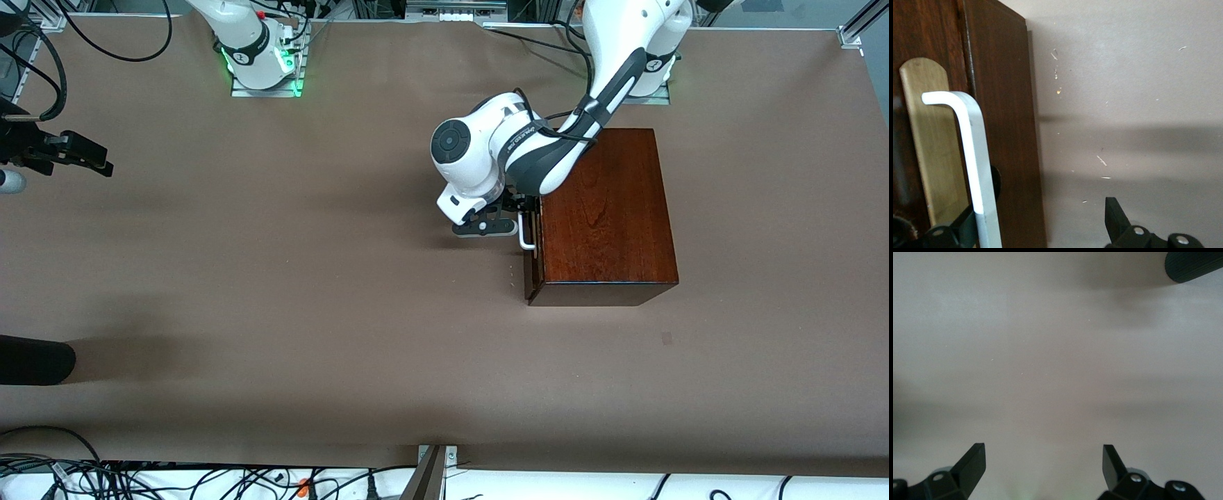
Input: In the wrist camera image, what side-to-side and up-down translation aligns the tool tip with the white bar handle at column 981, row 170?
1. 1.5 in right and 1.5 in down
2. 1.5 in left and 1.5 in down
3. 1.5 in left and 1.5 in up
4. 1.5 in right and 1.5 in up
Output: 3
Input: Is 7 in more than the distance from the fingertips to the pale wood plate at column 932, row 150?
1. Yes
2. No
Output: 1
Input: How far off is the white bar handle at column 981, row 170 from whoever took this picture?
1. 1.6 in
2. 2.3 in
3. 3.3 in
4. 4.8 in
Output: 4
